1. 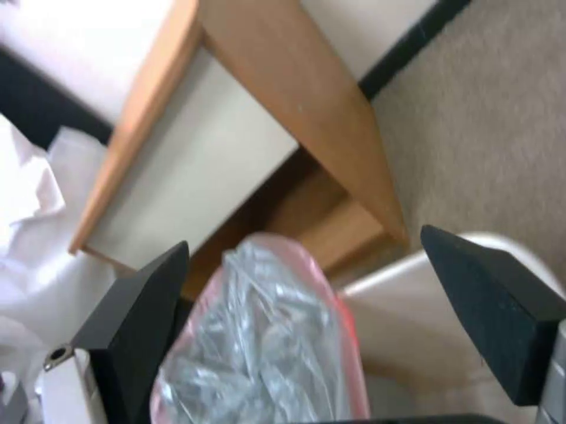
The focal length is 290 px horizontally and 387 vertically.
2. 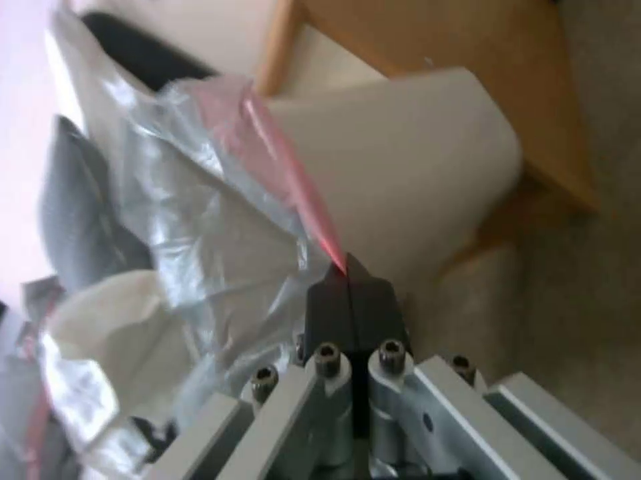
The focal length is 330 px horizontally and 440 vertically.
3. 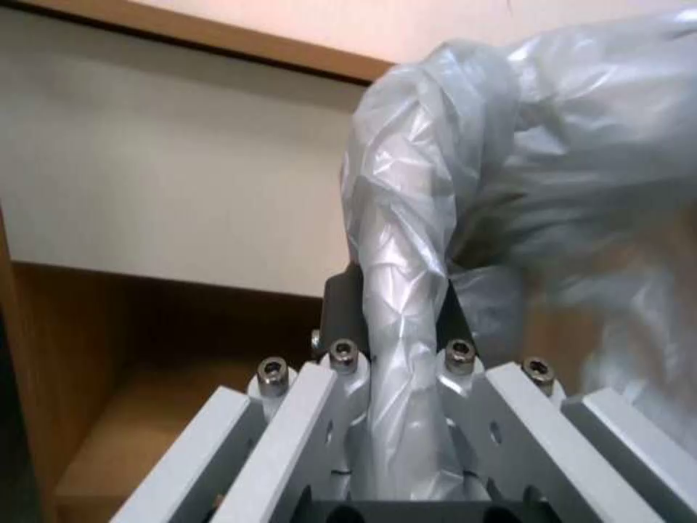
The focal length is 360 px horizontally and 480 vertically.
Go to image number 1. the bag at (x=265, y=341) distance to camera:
10.4 inches
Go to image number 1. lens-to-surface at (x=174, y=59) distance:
10.5 inches
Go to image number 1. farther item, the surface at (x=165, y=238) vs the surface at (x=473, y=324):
the surface at (x=165, y=238)
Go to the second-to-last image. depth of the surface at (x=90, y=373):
16.4 inches
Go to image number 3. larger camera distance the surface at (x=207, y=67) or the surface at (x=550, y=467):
the surface at (x=207, y=67)
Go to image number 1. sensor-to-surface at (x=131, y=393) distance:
3.1 inches
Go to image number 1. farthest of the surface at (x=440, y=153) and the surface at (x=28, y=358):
the surface at (x=440, y=153)
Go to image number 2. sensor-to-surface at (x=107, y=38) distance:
28.1 inches
